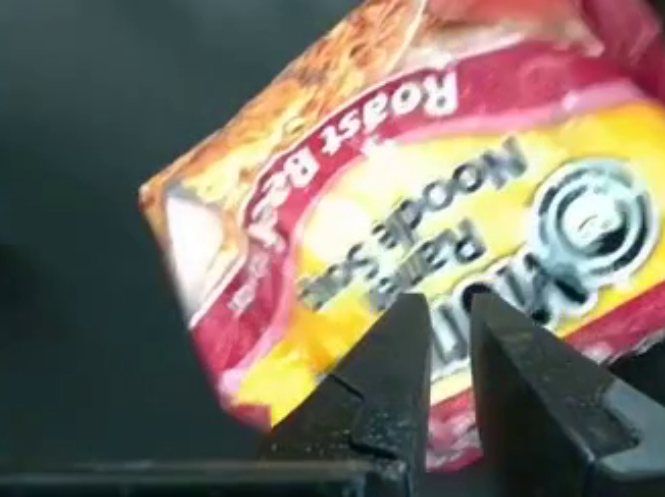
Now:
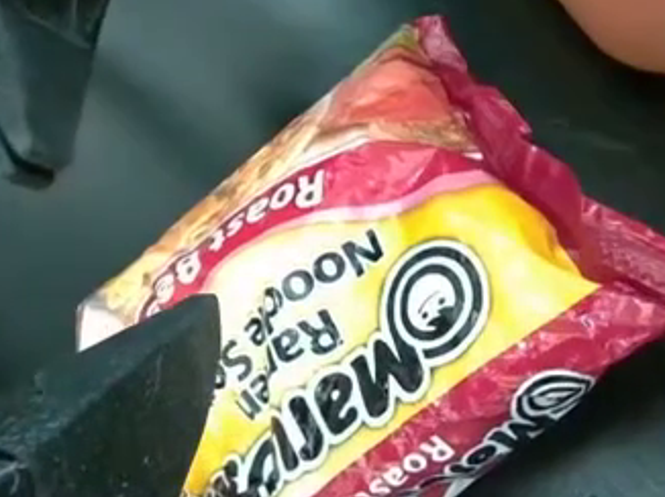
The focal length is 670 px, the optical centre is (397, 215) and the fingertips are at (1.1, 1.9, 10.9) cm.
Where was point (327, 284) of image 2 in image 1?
[466, 194]
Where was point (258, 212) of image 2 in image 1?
[377, 112]
